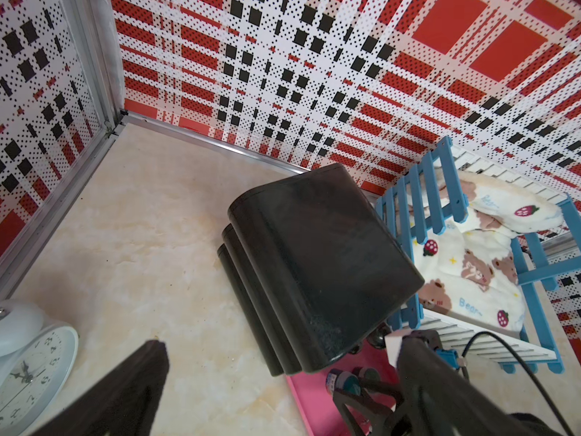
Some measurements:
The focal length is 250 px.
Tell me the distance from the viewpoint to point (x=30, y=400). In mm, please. Approx. 249mm.
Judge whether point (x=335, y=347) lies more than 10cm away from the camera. Yes.
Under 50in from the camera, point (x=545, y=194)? Yes.
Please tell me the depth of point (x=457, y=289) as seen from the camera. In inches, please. Approx. 18.5in.
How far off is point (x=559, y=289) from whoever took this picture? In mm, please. Approx. 744mm.
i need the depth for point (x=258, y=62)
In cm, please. Approx. 45.6cm.
